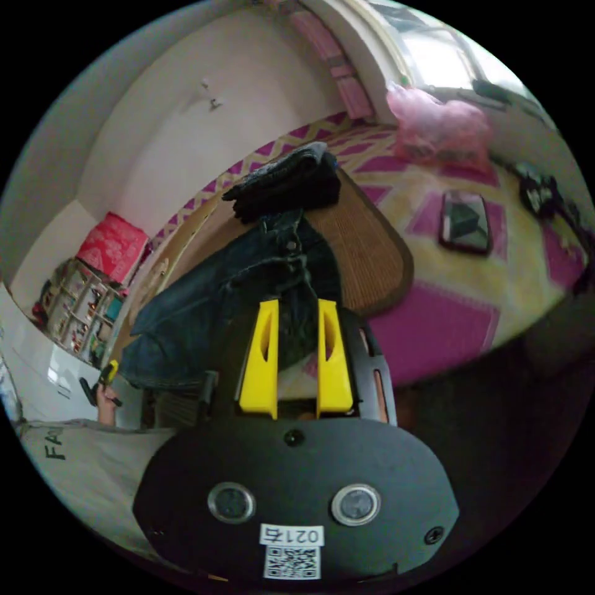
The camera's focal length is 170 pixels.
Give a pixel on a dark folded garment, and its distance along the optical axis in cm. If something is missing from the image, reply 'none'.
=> x=285, y=180, 43.8 centimeters
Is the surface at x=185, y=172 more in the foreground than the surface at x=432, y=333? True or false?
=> False.
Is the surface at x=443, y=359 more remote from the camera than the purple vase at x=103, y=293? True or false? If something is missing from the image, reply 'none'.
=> none
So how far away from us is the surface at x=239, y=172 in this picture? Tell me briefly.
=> The surface at x=239, y=172 has a depth from the camera of 164.3 centimeters.
